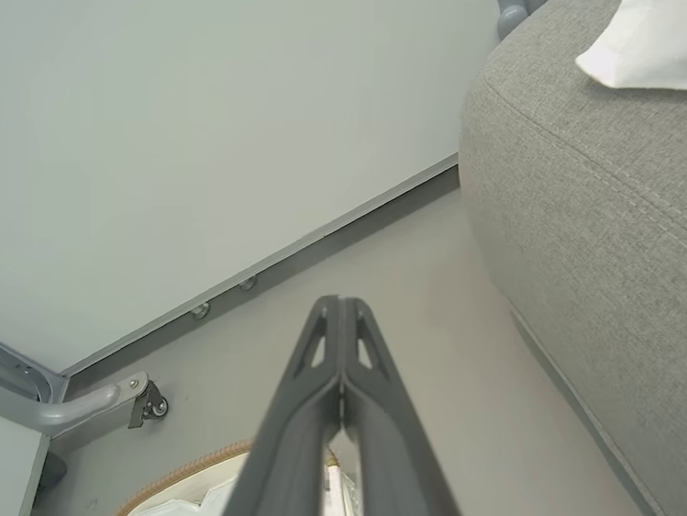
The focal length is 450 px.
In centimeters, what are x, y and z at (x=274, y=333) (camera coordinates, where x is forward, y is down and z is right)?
(74.5, 12.8, -11.5)

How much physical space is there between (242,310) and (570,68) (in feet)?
2.20

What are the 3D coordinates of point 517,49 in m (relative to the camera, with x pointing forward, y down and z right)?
(0.326, -0.149, 0.124)

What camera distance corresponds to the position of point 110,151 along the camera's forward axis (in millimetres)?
590

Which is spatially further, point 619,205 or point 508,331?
point 508,331

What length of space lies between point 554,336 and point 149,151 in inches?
21.16

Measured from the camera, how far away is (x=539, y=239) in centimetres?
28.1

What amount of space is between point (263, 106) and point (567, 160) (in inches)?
17.26

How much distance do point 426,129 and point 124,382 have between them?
629 mm

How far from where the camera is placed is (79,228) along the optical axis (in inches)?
25.50

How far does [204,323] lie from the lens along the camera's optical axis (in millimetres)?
853

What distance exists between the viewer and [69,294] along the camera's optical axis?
716 mm

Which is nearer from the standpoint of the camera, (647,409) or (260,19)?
(647,409)

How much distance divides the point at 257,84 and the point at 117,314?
46.8cm

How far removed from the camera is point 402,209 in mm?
801

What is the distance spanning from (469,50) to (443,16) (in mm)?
60

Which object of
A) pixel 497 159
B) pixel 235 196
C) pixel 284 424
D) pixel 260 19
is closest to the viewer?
pixel 284 424

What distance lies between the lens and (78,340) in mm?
781

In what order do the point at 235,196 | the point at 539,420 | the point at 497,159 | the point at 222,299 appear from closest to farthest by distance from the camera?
the point at 497,159 < the point at 539,420 < the point at 235,196 < the point at 222,299

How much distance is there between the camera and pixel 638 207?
0.697 ft

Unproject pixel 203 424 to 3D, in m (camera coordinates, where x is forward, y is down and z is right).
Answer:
(0.688, 0.262, -0.220)

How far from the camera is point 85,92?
1.766 feet

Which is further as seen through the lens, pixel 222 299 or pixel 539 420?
pixel 222 299
